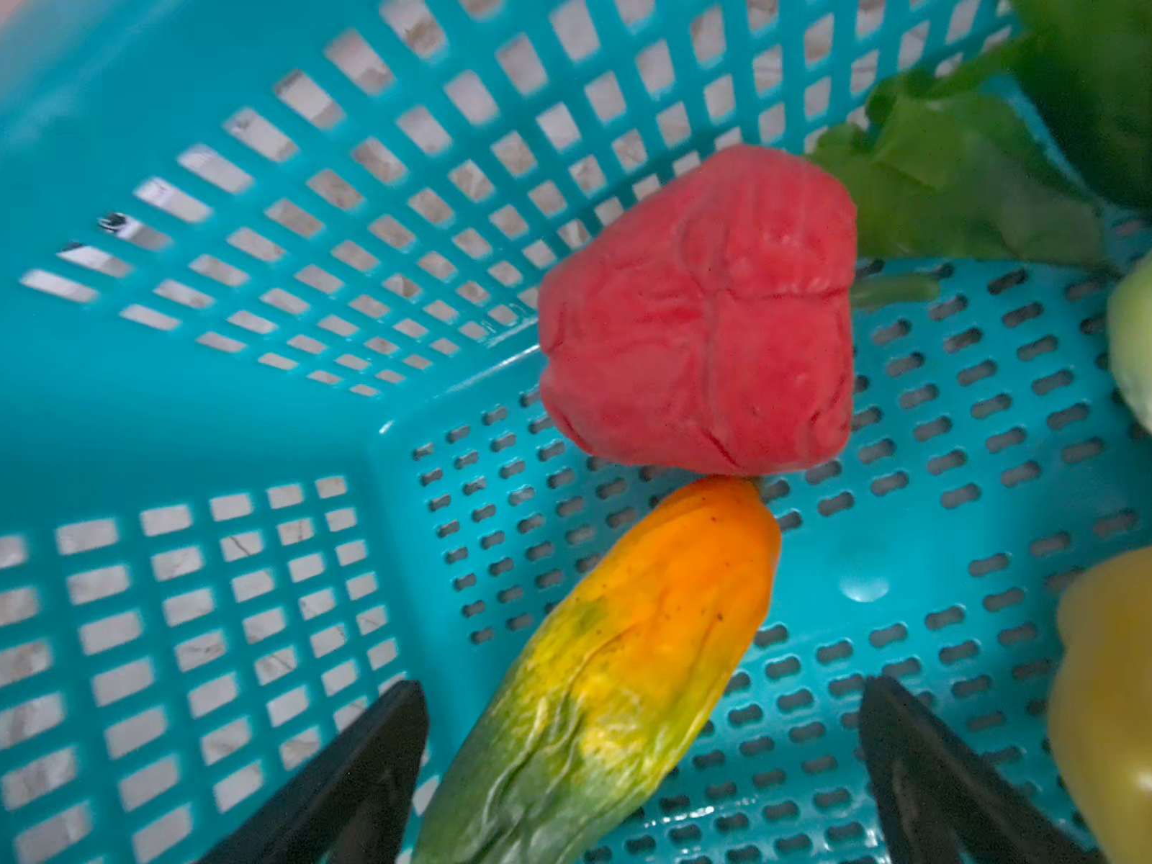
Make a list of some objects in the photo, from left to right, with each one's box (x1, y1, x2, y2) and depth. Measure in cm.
- yellow bell pepper: [413, 478, 780, 864], 10.2 cm
- red bell pepper: [539, 145, 857, 475], 9.4 cm
- green leafy vegetable: [809, 42, 1107, 266], 11.0 cm

